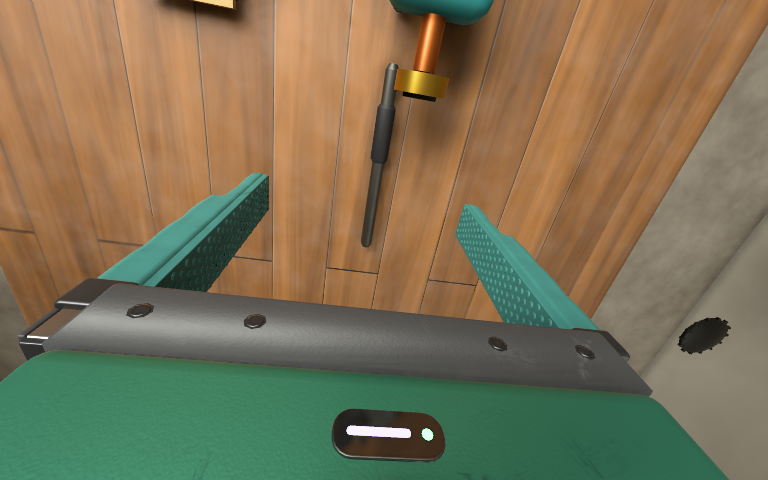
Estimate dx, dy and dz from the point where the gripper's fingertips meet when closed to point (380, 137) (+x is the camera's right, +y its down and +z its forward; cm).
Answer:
(0.7, -10.0, 16.0)

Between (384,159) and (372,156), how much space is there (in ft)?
0.050

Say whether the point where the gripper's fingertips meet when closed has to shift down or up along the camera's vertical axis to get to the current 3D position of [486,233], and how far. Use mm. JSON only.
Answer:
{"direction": "down", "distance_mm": 19}

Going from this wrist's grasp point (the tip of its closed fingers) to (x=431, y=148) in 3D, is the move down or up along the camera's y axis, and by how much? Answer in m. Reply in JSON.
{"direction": "up", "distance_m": 0.095}

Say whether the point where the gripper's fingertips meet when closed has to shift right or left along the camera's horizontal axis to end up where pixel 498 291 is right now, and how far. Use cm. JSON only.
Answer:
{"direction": "right", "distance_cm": 6.6}

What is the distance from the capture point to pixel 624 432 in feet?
0.195

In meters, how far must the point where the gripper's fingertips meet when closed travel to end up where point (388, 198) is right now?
0.218

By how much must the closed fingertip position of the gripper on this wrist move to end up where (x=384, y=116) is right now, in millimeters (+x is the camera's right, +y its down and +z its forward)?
(11, -121, 149)

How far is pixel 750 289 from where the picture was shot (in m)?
1.391

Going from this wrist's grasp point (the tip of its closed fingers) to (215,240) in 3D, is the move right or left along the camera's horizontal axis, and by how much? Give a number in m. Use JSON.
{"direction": "left", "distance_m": 0.058}

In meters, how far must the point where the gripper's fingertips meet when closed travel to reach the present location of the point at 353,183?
0.212

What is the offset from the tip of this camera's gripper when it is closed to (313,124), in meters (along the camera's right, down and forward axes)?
(-0.075, -0.118, 0.168)

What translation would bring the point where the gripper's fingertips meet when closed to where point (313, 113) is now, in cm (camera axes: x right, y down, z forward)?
(-7.4, -13.0, 16.2)

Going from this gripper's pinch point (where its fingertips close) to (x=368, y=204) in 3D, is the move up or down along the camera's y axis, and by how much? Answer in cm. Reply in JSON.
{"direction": "up", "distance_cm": 2.5}

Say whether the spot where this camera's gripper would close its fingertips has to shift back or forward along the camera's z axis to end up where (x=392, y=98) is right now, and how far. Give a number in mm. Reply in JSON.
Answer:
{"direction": "forward", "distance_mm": 145}

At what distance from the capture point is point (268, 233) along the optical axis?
0.438m

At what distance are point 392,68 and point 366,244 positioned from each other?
22.0 centimetres

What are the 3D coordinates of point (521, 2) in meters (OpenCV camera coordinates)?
(0.147, -0.254, 0.328)

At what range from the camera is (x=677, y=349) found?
65.17 inches

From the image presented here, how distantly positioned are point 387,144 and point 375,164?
1.13 inches
